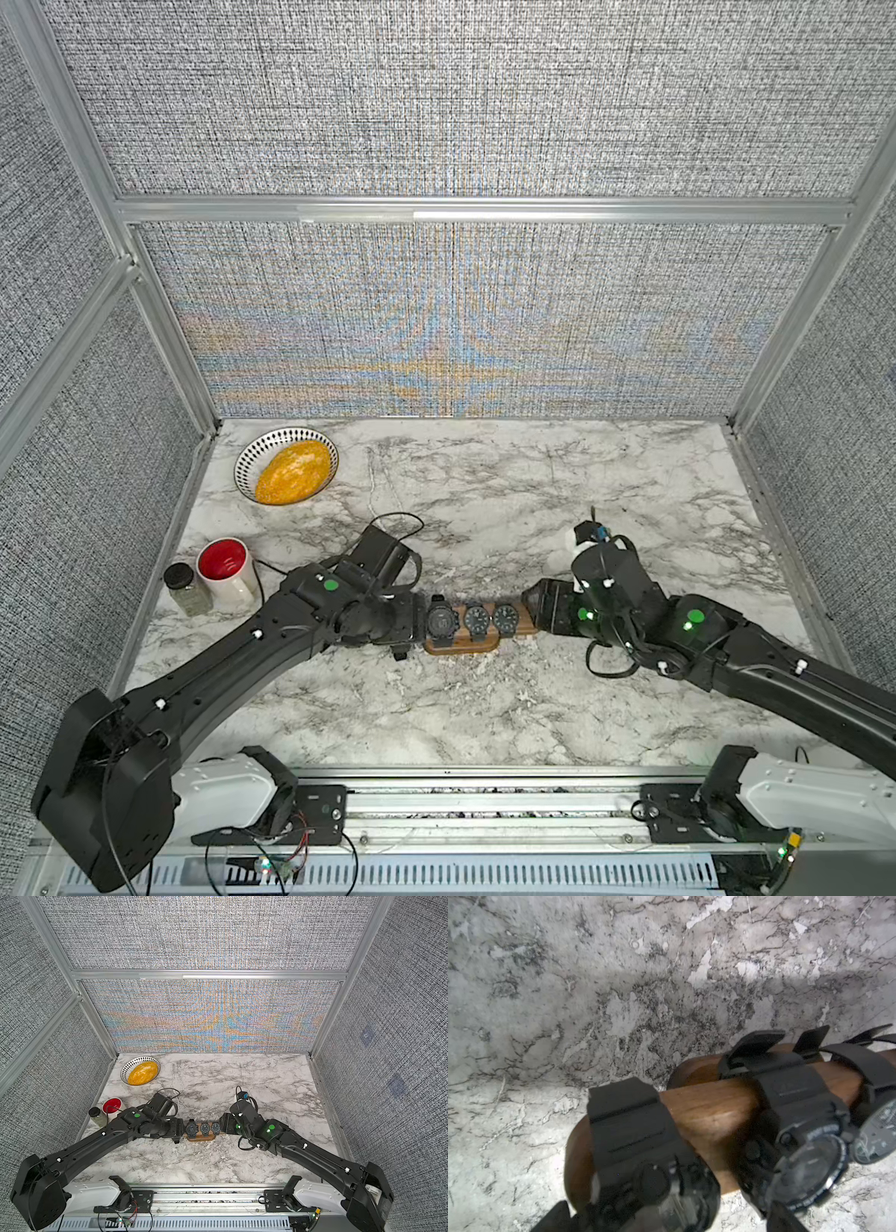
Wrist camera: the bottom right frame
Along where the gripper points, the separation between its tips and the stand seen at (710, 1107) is 2.5cm.
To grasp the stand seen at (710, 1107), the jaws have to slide right.
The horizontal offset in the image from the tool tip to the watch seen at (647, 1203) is 0.5cm left.
